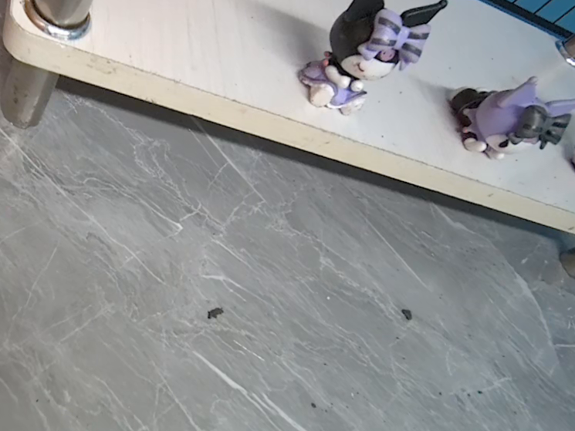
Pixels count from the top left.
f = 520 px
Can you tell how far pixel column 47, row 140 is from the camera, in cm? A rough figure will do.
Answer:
25 cm.
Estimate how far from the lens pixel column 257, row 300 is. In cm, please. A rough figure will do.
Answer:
30 cm.
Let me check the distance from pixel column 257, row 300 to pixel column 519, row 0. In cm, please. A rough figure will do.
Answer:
61 cm.
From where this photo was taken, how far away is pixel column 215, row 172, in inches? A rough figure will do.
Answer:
13 in.
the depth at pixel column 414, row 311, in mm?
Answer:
379 mm.
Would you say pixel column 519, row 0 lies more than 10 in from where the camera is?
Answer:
Yes.
